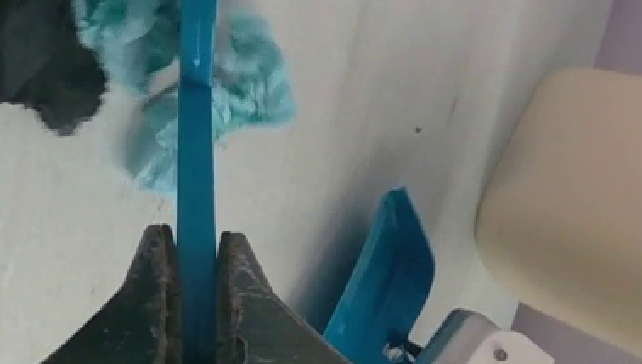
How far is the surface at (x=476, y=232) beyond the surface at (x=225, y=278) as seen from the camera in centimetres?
The surface at (x=476, y=232) is 49.5 cm farther back.
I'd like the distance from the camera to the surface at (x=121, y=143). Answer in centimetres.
It's 25.2 cm away.
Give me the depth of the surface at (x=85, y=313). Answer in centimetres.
It's 26.3 cm away.
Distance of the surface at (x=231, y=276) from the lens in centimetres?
Looks like 11.2 cm.
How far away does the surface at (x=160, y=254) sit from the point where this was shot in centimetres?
Estimated at 12.0 cm.
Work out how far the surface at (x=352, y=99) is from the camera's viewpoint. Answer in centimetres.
Close to 38.0 cm.
